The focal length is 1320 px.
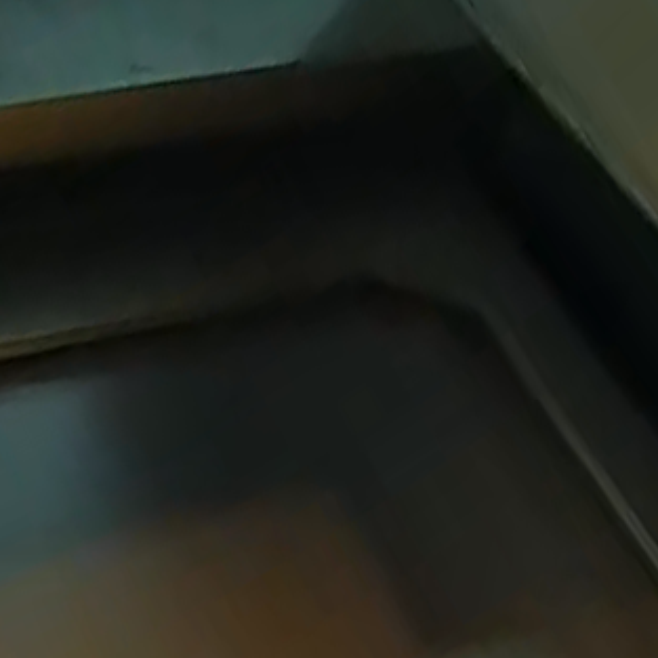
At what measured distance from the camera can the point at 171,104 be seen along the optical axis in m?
0.761

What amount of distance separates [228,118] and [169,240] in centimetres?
8.1

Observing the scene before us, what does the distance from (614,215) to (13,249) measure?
35.3cm

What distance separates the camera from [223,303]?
78.6 centimetres

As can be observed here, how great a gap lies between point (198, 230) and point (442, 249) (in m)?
0.148

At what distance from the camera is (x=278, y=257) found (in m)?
0.791

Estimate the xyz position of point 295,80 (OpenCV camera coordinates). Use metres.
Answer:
(-0.020, -0.148, 0.781)

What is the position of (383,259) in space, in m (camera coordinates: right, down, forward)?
(0.033, -0.042, 0.798)

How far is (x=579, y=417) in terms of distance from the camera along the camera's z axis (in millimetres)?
780

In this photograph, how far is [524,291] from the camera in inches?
31.65

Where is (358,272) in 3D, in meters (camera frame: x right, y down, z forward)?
(0.018, -0.035, 0.797)

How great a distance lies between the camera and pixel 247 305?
79.0 cm

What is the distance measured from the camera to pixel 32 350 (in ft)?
2.415

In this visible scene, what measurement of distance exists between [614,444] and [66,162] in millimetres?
354

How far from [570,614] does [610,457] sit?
0.122 meters

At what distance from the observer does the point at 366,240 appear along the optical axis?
0.797 m

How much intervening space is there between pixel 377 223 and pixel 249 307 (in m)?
0.093

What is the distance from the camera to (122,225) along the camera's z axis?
0.783m
